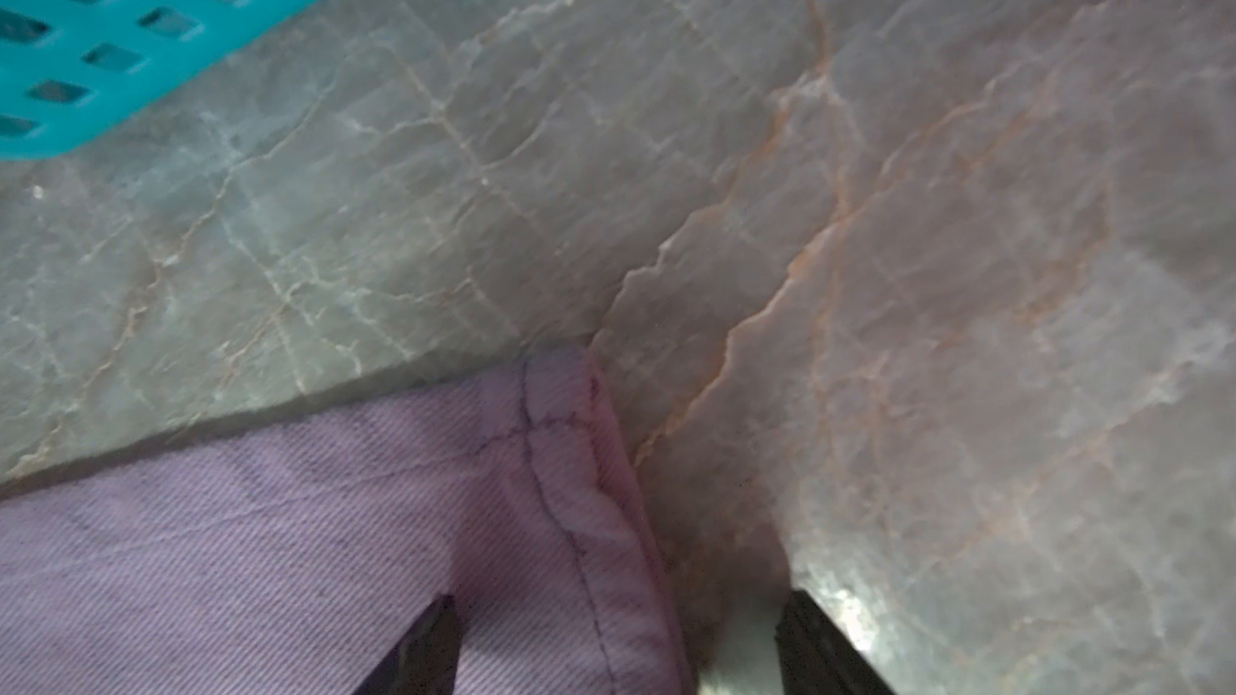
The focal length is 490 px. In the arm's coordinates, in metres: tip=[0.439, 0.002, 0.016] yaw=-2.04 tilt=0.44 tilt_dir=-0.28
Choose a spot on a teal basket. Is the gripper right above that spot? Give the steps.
Teal basket: pixel (30, 17)
Spot straight below the gripper: (616, 623)
Offset right in the image ≈ -0.073 m
Offset up in the image ≈ 0.092 m
Image right, in the arm's axes = (cos(yaw), sin(yaw)) = (cos(-2.04), sin(-2.04)) = (-0.452, -0.892)
Image up, in the arm's axes = (-sin(yaw), cos(yaw)) = (0.892, -0.452)
Move = offset right × image right + offset up × image up = -0.073 × (-0.452, -0.892) + 0.092 × (0.892, -0.452) = (0.115, 0.024) m
New position = tip + move = (0.439, 0.002) + (0.115, 0.024) = (0.554, 0.026) m
Length of the move = √(0.115² + 0.024²) = 0.117 m
Lined up (within 0.02 m)? 0.117 ≥ 0.02, so no
